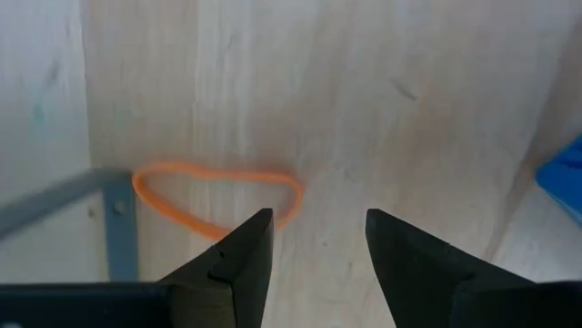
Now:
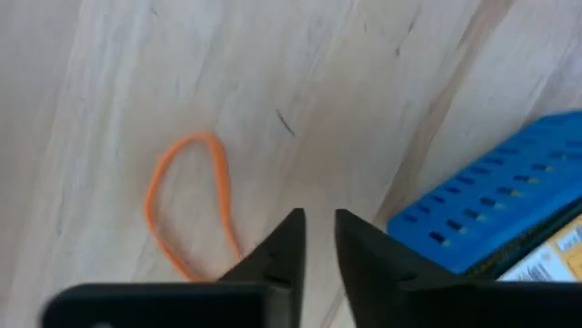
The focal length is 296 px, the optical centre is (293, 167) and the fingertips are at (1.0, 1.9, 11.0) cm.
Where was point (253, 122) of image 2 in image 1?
[369, 96]
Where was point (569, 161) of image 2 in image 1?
out of view
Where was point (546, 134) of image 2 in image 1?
out of view
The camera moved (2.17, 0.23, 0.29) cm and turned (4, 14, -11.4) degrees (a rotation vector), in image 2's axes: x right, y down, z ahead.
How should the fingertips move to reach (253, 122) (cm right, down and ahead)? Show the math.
Same point in image 1: (369, 96)
Lens distortion: small
Without the rotation = (369, 96) rotated by (-4, -14, 11.4) degrees = (305, 128)
Parallax in x = 305 - 253 = 52 px
Pixels from centre = 305 - 293 = 12 px
Depth = (focal length * move right - pixels from centre * move ahead) / parallax = (296 * 2.17 - 12 * 0.29) / 52 = (642.32 - 3.48) / 52 = 638.84 / 52 = 12.3 cm
Right of the camera = (x - centre x) * depth / focal length = (253 - 293) * 12.3 / 296 = -1.7 cm
Down from the camera = (y - centre y) * depth / focal length = (122 - 167) * 12.3 / 296 = -1.9 cm
From the fingertips = (right, down, depth) - fingertips = (-1.7, -1.9, 12.3) - (1.0, 1.9, 11.0) = (-2.7, -3.8, 1.3) cm
Between the fingers? no
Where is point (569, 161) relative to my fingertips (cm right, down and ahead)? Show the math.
Same point in image 1: out of view, so can't triangulate
Depth ≈ 9.7 cm
Right of the camera ≈ 9.2 cm
Down from the camera ≈ -0.2 cm
From the fingertips = (right, down, depth) - fingertips = (9.2, -0.2, 9.7) - (1.0, 1.9, 11.0) = (8.2, -2.1, -1.3) cm
Between the fingers? no
